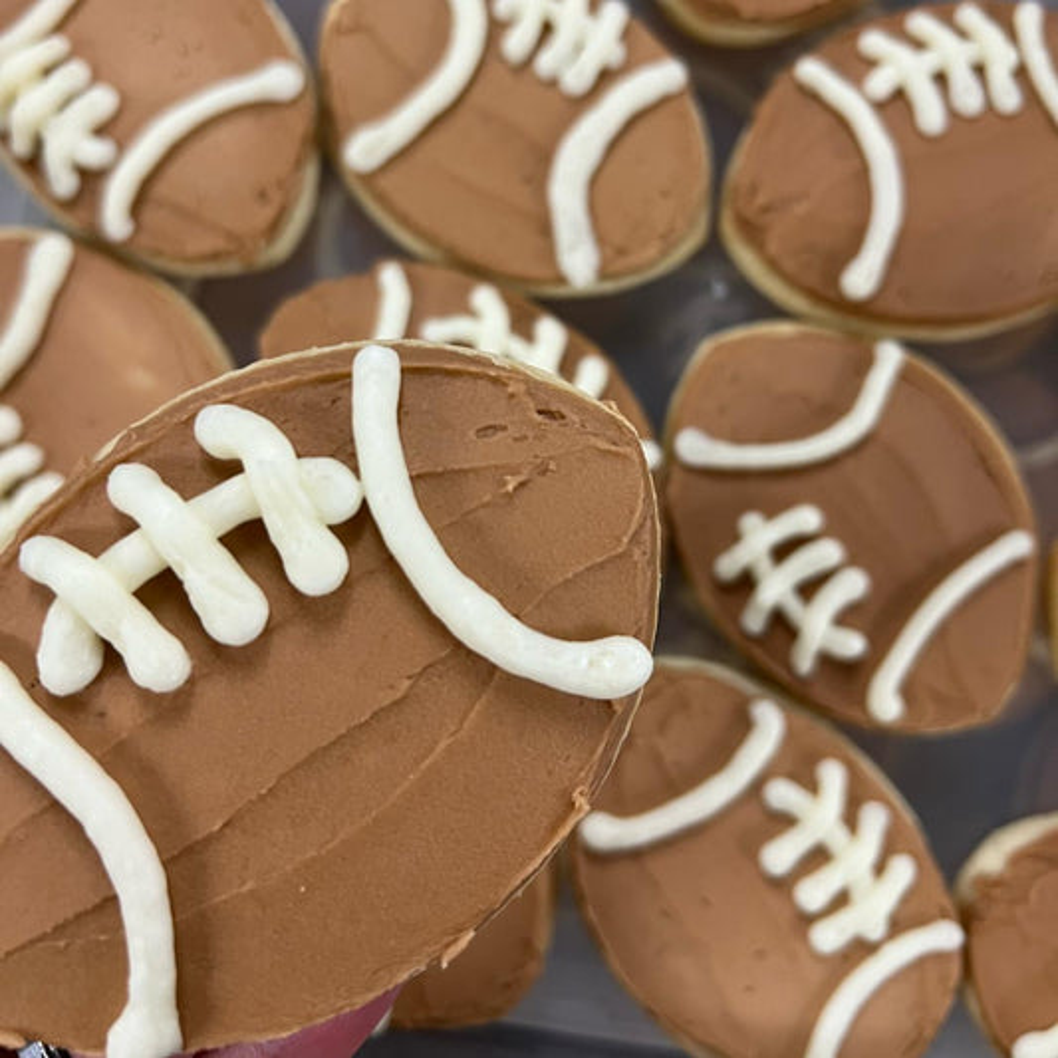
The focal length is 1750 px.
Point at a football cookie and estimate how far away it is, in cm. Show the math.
Location: (852, 527)
Edges: (709, 340), (995, 713)
Size in the image = sqrt((995 - 709)^2 + (713 - 340)^2) = 470 px
Physical size: about 8.8 cm
Distance from the camera = focal length * physical size / size in the image = 1750 * 8.8 / 470 = 32.8 cm
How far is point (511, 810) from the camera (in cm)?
22.0
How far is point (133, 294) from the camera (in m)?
0.320
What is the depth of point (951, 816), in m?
0.349
